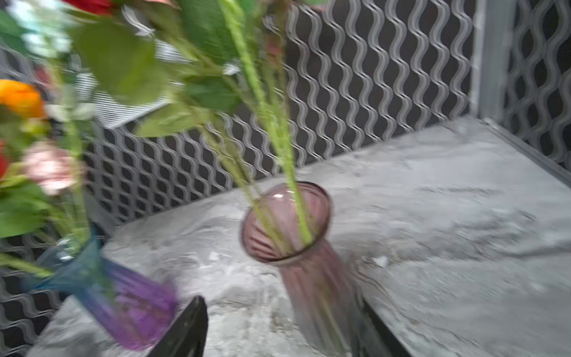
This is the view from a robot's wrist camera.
### How far is it from the point at (338,344) over to the smoky pink vase at pixel (302,260)? (Unit: centimeters)
15.9 cm

### How far is it from the point at (499,124) over to the point at (406,169)? (Unit: centimeters)
27.7 cm

### How far is it from the point at (380,231) over to the point at (395,15)? (Unit: centimeters)
42.0 cm

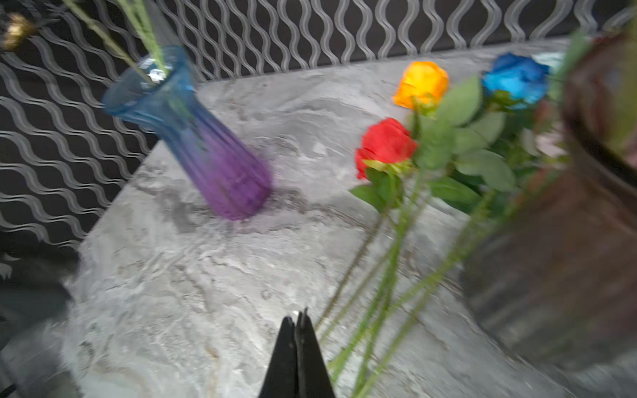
### How far is it from the brown vase at pixel (563,262) over to the blue vase at pixel (201,145)? (Unit: centimeters)
31.1 cm

### How far is it from the point at (294,156) over to the point at (166,141)? (Unit: centimeters)
21.3 cm

### How far is it from the point at (467,51) over to the point at (426,232)? (Unit: centimeters)
33.5 cm

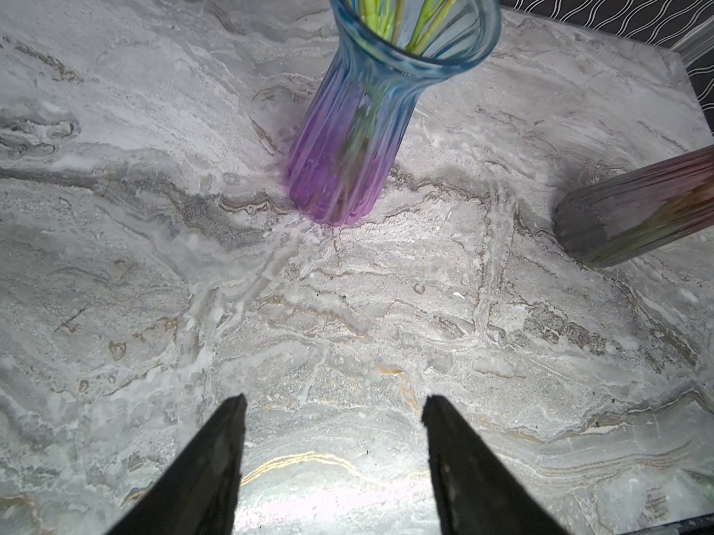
### How far is it from the point at (145,312) over to the point at (242,290)? (Unit: centimeters)
8.7 cm

### How far is it from the point at (117,231) over to the point at (351,241)? (Unit: centimeters)
23.2 cm

### How far is it from the point at (451,245) over to the point at (663,478)? (Unit: centimeters)
35.1 cm

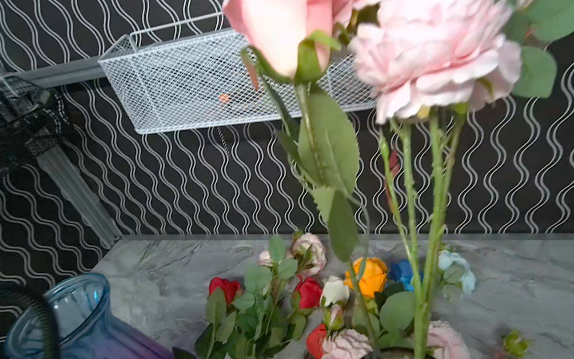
### How far is it from the point at (73,186) over to the point at (450,297)? (Unit: centimeters)
88.1 cm

### How far is it from the point at (97,86) over to the point at (157,66)? (Unit: centimeters)
31.0 cm

### How far is it from the point at (90,164) over to the point at (120,220)? (Unit: centimeters)
16.5 cm

